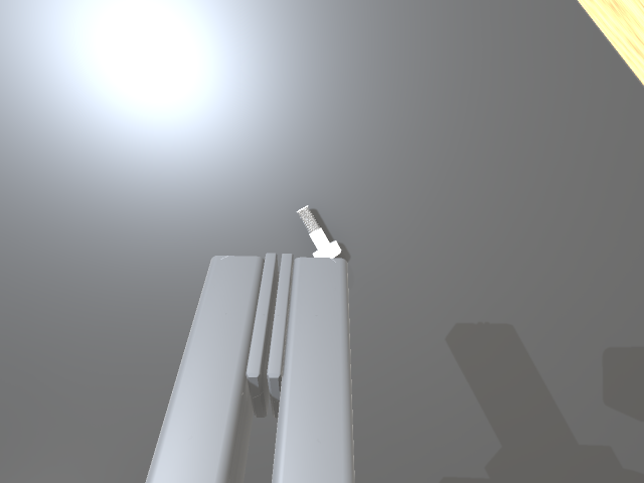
**Guess how far the bolt near column 319, row 236 is from the lens. (Unit: centimeters) Format: JSON**
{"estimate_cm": 24.1}

**Guess how far the spot at pixel column 418, row 229 is from the lens. (Unit: centimeters) Format: JSON**
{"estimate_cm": 24.8}

**Find the depth of the spot at pixel column 408, row 311. (Unit: centimeters) Format: JSON**
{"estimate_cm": 25.4}

